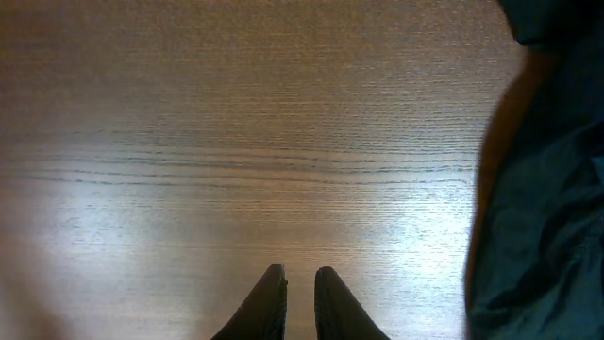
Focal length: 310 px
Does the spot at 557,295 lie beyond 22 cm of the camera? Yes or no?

yes

